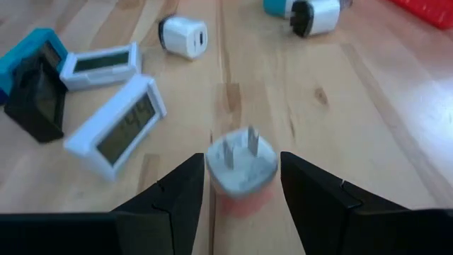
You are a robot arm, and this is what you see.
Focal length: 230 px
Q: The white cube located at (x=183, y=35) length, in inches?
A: About 1.8 inches, I think.
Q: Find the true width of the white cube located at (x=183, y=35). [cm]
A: Approximately 3.2 centimetres.
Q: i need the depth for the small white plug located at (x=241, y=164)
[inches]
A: That's 3.8 inches.
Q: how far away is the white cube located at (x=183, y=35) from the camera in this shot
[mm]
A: Depth: 195 millimetres.
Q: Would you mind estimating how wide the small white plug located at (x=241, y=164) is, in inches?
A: Somewhere near 1.2 inches.
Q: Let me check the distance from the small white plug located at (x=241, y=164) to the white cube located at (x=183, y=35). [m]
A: Approximately 0.142 metres.
